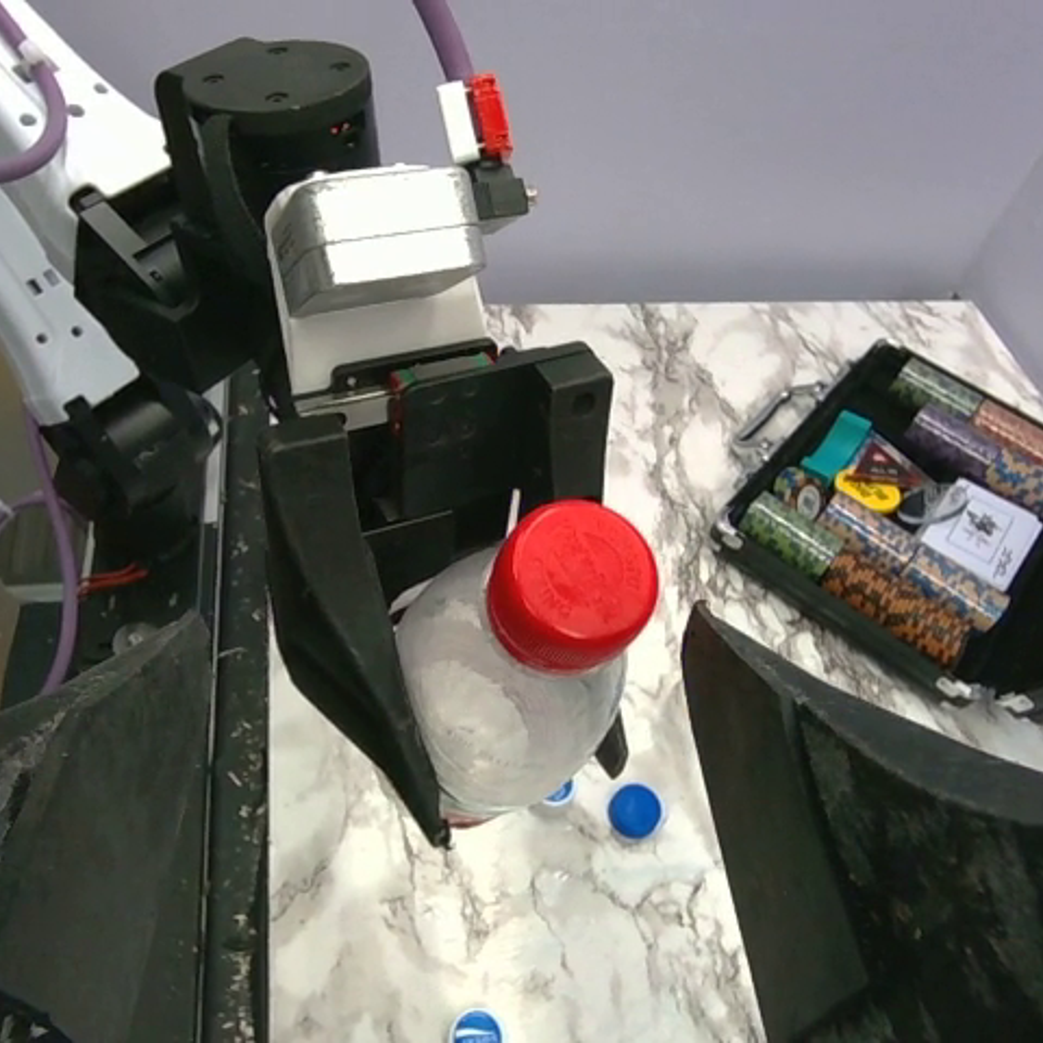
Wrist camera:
Is the red cap at (572, 585) less than 2 centimetres wide? Answer in JSON.
Answer:
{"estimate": false}
Imagine the robot picked up the bottle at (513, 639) and placed it at the blue cap at (635, 809). Would it have moved the object closer to the camera or farther from the camera? Answer in JSON.
Answer:
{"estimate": "farther"}
If the red cap at (572, 585) marks the destination, how far should the blue cap at (635, 809) travel left/right, up/down and forward/back as the camera sees it? I need it in cm. Positive means right and down and forward. Answer in JSON.
Answer:
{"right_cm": -7.5, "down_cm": -15.6, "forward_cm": -34.4}
Does the blue cap at (635, 809) measure wider than 2 centimetres? Answer in JSON.
Answer:
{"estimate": true}
Answer up or down. In the frame, which way is the blue cap at (635, 809) from the bottle? Answer in JSON.
Answer:
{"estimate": "down"}
